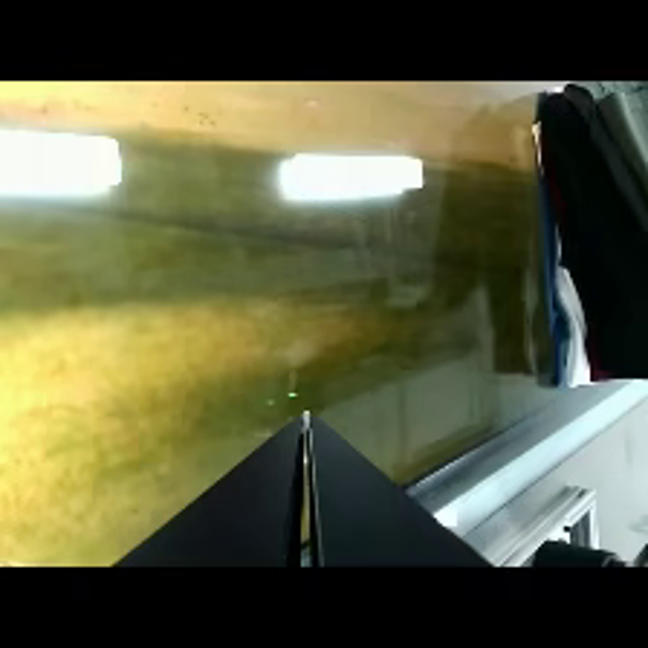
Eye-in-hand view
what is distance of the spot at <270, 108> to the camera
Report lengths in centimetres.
52 centimetres
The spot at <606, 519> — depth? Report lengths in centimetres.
100 centimetres
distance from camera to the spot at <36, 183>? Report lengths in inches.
15 inches
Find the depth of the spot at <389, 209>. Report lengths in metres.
0.62 metres
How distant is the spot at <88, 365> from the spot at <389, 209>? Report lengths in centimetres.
32 centimetres
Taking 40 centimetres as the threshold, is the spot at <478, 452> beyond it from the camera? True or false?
true
